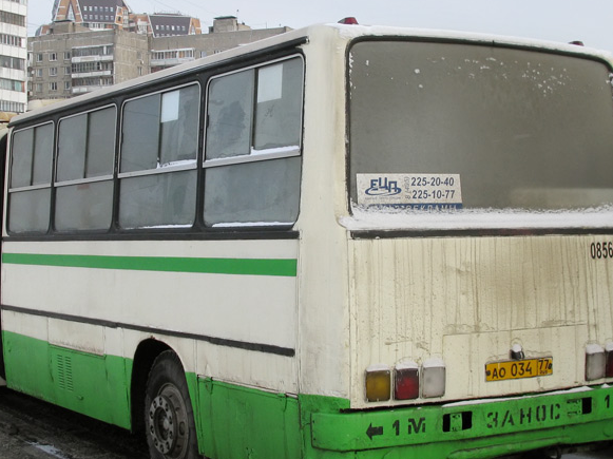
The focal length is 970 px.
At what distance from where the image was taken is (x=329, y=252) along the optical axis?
5.31 meters

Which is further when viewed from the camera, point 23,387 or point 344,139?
point 23,387

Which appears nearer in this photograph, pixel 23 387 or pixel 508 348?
pixel 508 348

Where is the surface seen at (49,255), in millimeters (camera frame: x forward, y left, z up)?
(8924, 2389, -245)

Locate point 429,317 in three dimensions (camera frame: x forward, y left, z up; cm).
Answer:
(552, -69, -49)

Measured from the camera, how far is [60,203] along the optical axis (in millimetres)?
8786

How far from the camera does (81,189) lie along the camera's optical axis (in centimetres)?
837

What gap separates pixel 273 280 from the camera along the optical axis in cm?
573

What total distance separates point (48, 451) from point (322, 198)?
178 inches

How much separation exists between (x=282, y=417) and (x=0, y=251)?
5741mm

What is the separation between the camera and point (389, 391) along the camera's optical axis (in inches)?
210

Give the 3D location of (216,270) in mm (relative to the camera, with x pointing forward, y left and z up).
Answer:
(6313, 584, -268)

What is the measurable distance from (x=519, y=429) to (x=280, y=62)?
2.60 m

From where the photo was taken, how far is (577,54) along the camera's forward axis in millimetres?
6542

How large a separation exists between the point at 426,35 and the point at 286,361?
6.91 ft

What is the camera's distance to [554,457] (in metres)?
6.23

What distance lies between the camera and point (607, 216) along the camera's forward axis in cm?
640

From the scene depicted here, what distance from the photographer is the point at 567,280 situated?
6.08m

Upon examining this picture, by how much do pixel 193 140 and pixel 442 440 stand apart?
265 centimetres

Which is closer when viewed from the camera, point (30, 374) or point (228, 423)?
point (228, 423)

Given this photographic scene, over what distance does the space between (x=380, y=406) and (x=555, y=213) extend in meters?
1.78
